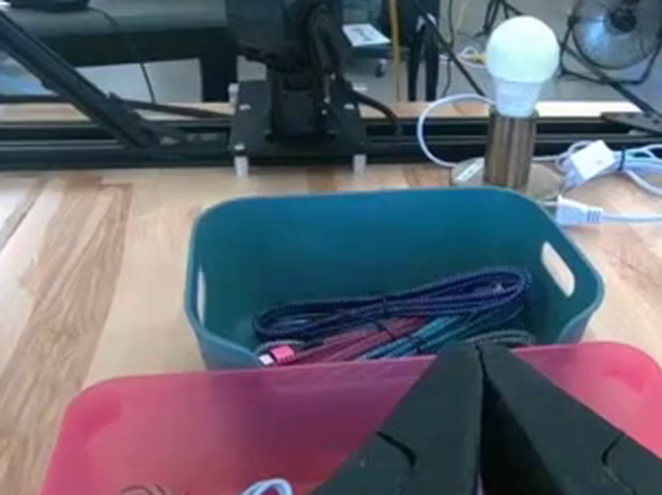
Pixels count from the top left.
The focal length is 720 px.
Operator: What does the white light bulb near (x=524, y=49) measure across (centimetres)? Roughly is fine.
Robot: Approximately 5 centimetres
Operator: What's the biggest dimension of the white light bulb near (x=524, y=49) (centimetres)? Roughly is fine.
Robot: Approximately 8 centimetres
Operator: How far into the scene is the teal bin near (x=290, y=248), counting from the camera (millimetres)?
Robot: Approximately 423 millimetres
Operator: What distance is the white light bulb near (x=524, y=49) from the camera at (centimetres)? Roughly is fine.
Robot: Approximately 54 centimetres
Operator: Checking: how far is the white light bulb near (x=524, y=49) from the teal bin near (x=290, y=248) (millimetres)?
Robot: Approximately 246 millimetres
